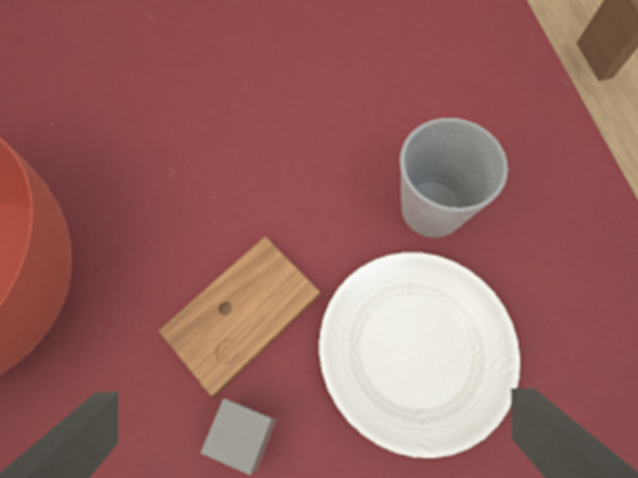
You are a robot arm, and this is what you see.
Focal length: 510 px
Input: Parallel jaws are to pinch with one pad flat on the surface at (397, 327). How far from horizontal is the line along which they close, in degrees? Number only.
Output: 90
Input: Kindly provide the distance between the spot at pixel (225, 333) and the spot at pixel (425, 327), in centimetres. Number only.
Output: 18.1
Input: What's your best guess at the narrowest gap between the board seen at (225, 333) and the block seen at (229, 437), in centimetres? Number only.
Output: 1.4
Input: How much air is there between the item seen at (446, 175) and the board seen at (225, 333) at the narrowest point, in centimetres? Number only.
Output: 11.0
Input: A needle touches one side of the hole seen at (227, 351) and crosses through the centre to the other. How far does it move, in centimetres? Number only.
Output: 2.1
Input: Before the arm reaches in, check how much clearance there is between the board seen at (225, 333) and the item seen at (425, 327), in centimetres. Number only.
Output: 1.8
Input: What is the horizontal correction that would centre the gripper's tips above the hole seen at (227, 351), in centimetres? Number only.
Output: 10.5
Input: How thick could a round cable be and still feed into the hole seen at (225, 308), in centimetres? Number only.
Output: 1.3
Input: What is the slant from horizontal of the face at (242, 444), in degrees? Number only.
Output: 0
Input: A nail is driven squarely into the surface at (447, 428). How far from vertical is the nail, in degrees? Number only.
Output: 31
